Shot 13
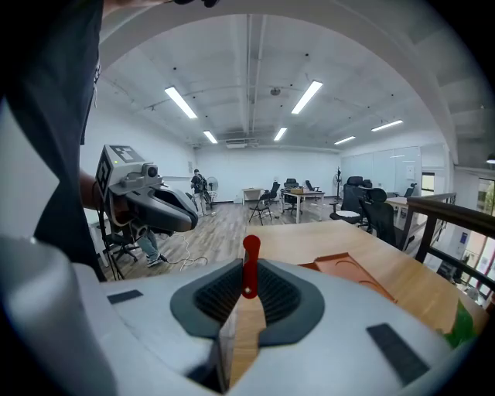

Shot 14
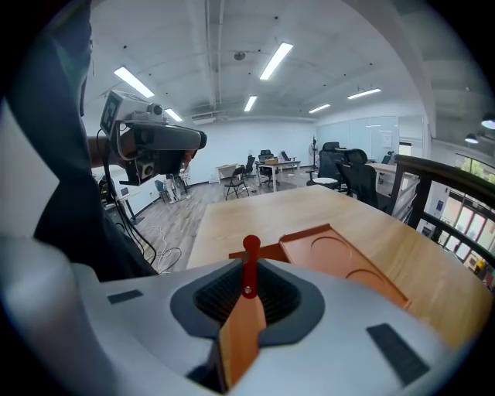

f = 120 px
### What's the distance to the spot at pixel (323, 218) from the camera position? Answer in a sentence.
It's about 1.4 feet away.

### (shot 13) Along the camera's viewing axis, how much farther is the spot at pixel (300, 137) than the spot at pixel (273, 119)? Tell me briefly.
Something like 4.1 feet.

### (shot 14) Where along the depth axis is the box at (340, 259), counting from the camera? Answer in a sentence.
I'd say 0.6 feet.

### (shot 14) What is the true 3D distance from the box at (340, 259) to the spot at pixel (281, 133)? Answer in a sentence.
They're about 20.0 feet apart.

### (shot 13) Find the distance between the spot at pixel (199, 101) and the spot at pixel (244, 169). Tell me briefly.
Around 11.1 feet, point to point.

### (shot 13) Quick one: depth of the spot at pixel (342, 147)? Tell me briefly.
Around 15.9 feet.

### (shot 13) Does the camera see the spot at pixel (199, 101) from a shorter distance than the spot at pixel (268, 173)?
yes

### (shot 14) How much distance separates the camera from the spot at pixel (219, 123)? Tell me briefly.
Roughly 14.9 feet.

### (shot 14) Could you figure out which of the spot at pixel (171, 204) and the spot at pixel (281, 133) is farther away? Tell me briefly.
Farther: the spot at pixel (281, 133)

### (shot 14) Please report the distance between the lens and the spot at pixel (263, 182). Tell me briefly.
12.7 feet.

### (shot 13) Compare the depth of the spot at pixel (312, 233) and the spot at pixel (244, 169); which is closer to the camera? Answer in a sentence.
That's the spot at pixel (312, 233).

